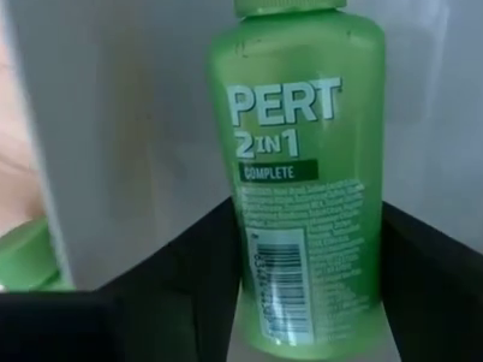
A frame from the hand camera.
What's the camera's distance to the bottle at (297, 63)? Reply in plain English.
Roughly 7.3 cm.
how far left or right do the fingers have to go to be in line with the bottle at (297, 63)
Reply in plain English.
0.5 cm to the left, approximately.
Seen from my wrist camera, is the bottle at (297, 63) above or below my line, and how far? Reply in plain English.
4.5 cm up relative to the gripper axis.
